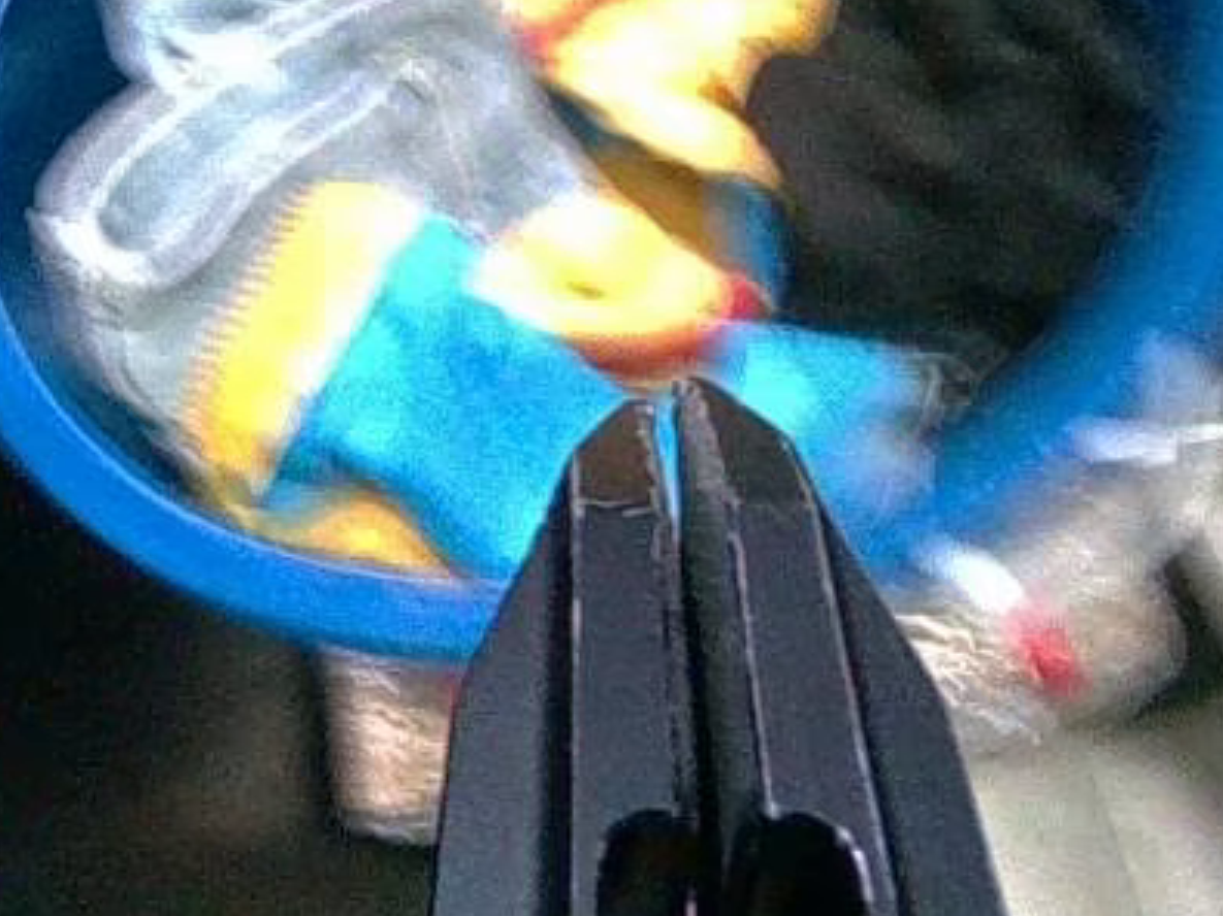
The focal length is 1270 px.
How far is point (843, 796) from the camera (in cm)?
6.8
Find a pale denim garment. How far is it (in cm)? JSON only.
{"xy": [301, 10], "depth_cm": 33.8}
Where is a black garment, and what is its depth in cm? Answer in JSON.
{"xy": [964, 134], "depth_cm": 29.0}
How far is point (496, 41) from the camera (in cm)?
37.5
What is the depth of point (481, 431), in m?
0.288
